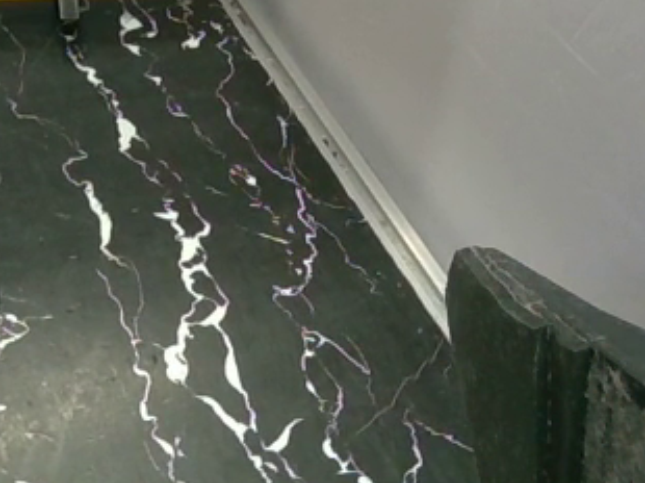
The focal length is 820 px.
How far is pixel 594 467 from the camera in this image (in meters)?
0.093

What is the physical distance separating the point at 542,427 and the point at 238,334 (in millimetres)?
332

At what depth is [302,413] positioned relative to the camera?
0.411 m

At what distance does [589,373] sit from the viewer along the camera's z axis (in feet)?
0.306

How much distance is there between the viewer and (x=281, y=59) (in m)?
0.577

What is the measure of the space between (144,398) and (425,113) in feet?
0.756

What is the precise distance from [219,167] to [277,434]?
17.2 centimetres

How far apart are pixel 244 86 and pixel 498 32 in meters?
0.195

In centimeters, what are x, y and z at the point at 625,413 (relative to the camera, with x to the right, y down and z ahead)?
(3.0, 1.7, 8.5)

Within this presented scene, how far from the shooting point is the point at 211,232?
46.6cm

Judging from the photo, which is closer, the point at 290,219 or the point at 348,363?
the point at 348,363

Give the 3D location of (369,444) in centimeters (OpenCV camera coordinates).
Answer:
(2.2, 9.7, 40.9)

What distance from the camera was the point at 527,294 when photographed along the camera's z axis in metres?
0.117

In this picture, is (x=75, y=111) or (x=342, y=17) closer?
(x=75, y=111)

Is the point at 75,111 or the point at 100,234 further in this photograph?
the point at 75,111

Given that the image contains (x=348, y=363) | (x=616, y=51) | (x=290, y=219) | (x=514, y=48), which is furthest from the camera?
(x=290, y=219)

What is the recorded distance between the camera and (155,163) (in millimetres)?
488

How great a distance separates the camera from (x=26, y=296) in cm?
41.9

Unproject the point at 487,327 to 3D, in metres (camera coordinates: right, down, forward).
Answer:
(0.025, 0.013, 0.129)

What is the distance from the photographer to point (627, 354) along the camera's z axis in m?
0.095

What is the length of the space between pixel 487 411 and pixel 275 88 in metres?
0.441

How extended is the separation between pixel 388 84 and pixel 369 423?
0.216 m

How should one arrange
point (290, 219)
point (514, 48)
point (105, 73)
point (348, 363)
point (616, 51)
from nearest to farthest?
point (616, 51)
point (514, 48)
point (348, 363)
point (290, 219)
point (105, 73)
